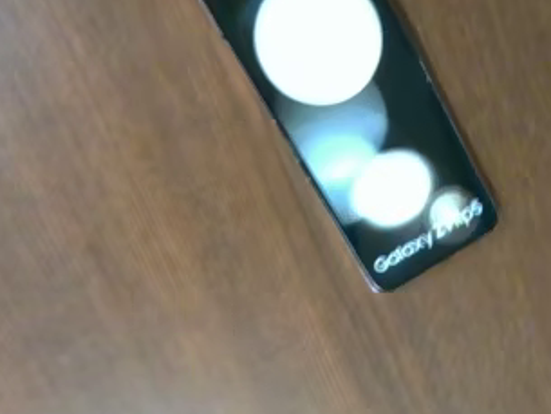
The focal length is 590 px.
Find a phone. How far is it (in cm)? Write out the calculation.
Pixel: (302, 11)
Edges: (287, 137), (421, 58)
Size in pixels = √((421 - 287)² + (137 - 58)²) = 156 px
Real size ≈ 7.1 cm
Depth = focal length × real size / size in pixels = 590 × 7.1 / 156 = 26.9 cm
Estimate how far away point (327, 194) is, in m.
0.276
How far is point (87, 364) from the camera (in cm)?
28.4
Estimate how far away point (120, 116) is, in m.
0.261
